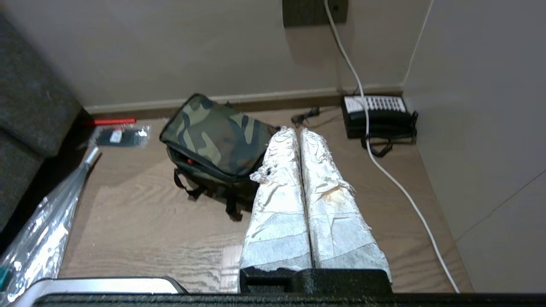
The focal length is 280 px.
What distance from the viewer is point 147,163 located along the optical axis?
93.9 centimetres

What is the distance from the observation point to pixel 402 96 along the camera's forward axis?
960mm

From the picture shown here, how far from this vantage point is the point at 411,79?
88.4cm

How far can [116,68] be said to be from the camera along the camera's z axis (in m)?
0.882

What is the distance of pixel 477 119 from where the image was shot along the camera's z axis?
1.930 ft

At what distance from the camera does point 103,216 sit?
0.836 meters

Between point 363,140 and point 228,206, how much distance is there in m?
0.484

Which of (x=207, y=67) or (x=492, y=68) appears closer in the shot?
(x=492, y=68)

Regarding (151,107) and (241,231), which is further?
(151,107)

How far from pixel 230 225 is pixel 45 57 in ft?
2.547

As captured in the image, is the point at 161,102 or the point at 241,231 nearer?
the point at 241,231

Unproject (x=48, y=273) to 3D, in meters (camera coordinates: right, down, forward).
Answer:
(-0.605, 0.316, 0.728)

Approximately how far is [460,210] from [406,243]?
0.154 meters

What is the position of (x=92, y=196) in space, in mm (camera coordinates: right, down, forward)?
(-588, 132, 882)

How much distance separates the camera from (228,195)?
774mm

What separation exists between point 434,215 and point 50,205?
1.135 m

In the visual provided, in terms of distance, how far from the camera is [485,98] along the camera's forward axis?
561 millimetres
